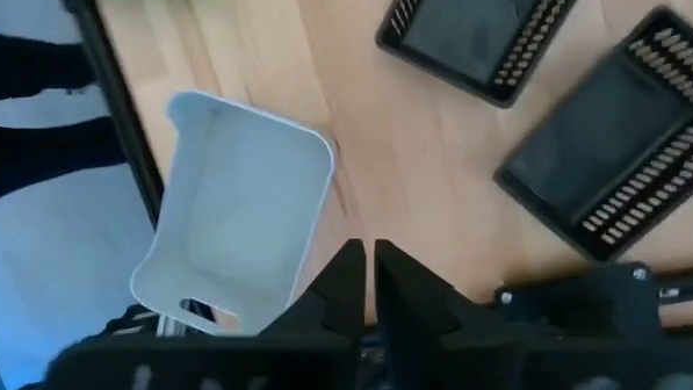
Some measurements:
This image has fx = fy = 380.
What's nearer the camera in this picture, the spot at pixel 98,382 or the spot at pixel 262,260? The spot at pixel 98,382.
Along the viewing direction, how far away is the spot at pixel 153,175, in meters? 0.383 meters.
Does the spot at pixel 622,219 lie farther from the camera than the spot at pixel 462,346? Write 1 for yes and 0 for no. 1
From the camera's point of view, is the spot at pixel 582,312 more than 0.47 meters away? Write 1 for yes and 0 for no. 0
